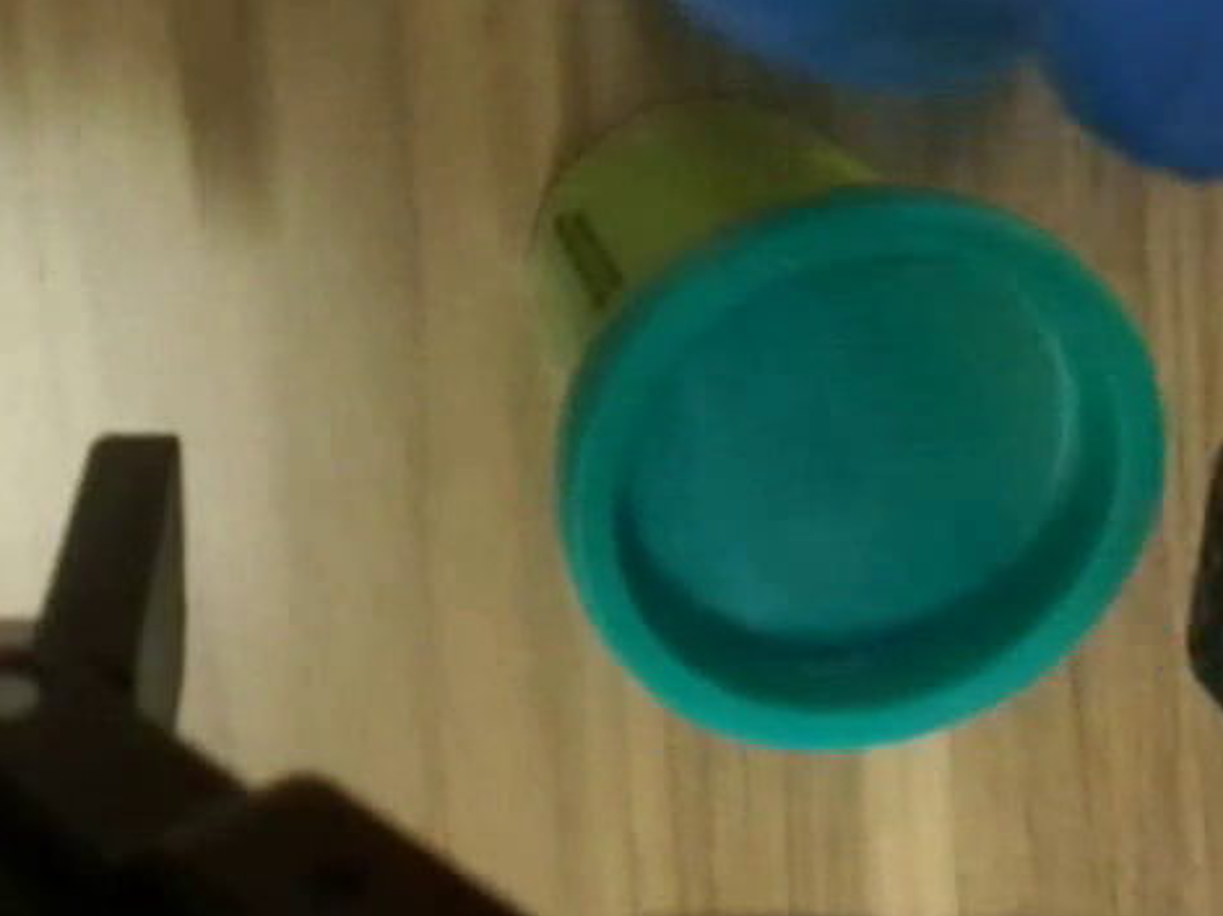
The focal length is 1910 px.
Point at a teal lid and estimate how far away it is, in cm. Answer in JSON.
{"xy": [867, 407], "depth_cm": 16.2}
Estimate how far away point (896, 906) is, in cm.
24.3
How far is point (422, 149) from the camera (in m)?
0.204
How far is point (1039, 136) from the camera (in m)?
0.208
